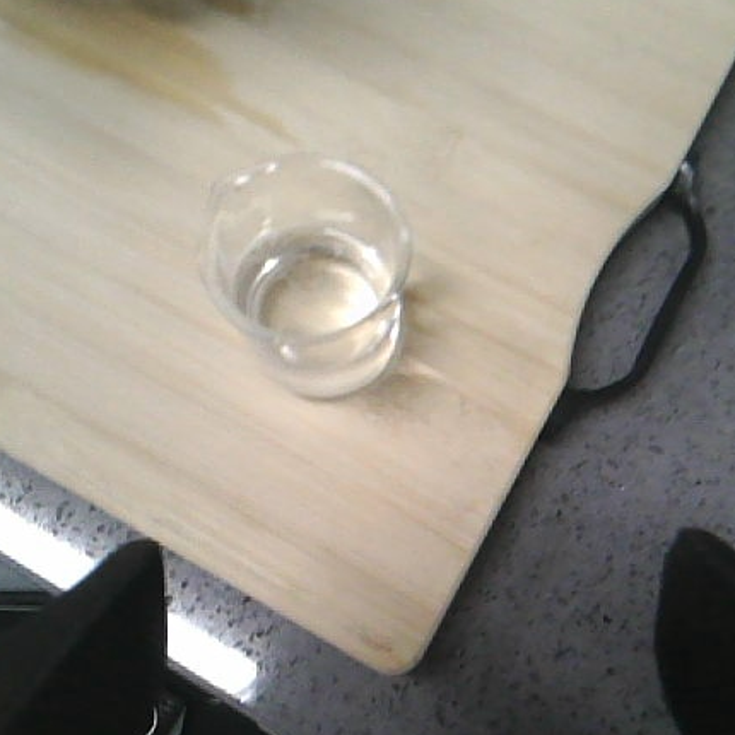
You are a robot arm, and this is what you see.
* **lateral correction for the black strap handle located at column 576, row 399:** Right 4.7 cm.
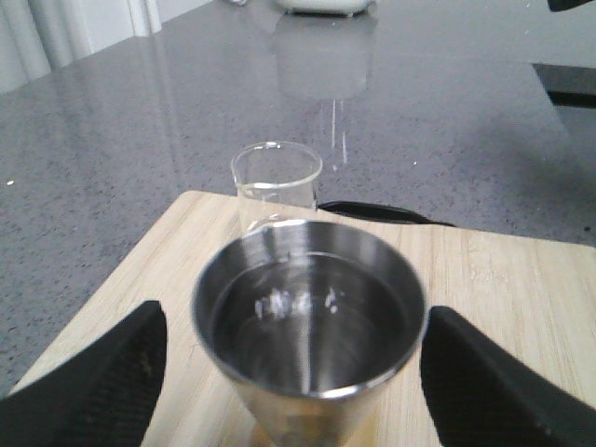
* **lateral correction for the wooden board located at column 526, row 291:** Right 12.7 cm.
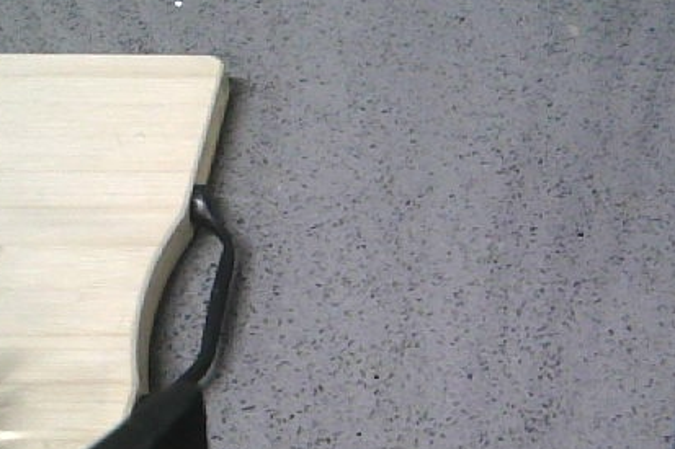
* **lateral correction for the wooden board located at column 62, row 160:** Left 16.4 cm.
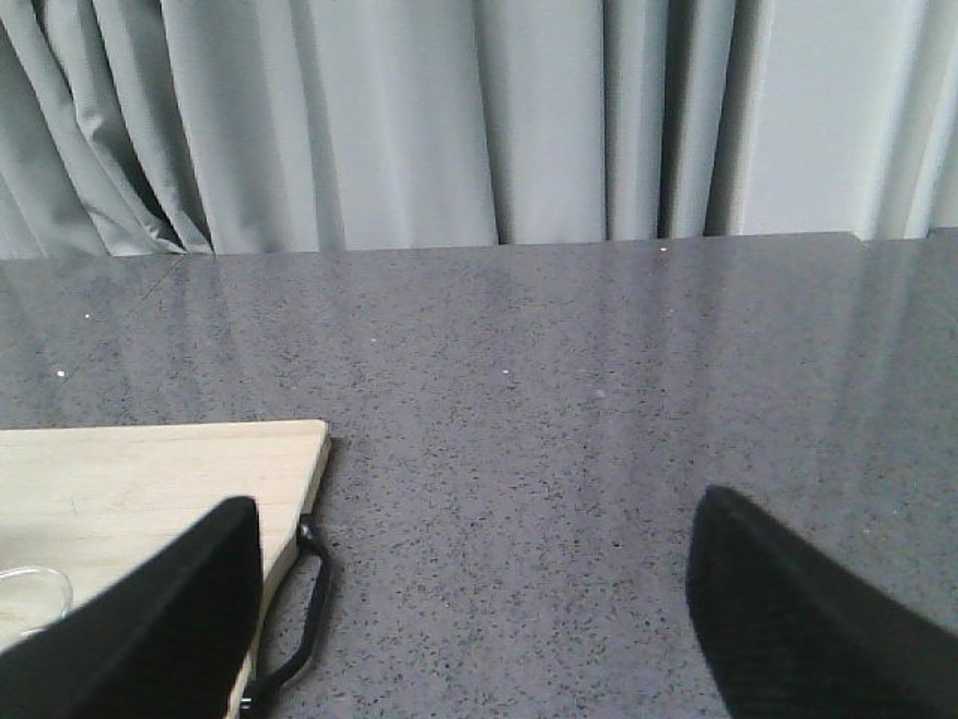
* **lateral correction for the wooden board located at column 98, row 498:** Left 21.1 cm.
